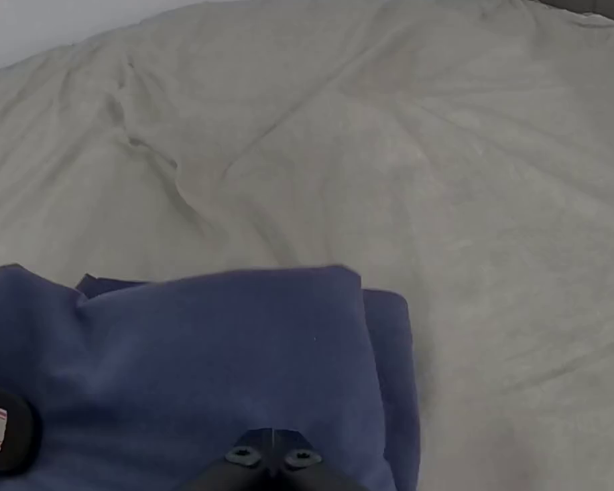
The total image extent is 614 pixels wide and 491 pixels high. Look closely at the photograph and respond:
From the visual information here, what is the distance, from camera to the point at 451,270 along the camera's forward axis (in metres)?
0.199

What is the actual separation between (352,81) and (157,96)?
0.678ft

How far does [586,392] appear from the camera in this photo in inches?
5.64

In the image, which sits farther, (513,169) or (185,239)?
(513,169)

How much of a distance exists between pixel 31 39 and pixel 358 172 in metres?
1.278

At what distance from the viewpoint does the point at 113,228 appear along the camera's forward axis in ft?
0.790

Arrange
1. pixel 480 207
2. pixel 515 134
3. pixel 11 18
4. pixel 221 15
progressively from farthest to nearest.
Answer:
pixel 11 18 → pixel 221 15 → pixel 515 134 → pixel 480 207

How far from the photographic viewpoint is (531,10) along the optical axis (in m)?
0.580

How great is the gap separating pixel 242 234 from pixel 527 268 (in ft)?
0.552

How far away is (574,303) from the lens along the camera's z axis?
17.8cm

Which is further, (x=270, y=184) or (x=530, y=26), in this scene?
(x=530, y=26)

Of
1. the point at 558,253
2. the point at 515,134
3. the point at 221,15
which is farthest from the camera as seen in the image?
the point at 221,15

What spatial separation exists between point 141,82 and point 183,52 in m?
0.120

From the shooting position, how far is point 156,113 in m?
0.335

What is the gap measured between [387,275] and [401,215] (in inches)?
1.89

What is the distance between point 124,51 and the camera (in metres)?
0.586

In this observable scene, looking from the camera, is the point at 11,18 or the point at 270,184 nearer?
the point at 270,184

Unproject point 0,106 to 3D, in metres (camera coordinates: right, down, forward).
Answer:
(-0.543, -0.263, 0.508)

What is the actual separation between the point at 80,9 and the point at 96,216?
1060 mm

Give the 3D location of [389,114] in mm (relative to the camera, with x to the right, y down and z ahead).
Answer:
(65, -102, 284)

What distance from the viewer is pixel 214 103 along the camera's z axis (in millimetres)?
343

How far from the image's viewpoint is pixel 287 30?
0.535 meters

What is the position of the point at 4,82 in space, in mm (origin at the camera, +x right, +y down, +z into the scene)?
(-714, -409, 669)
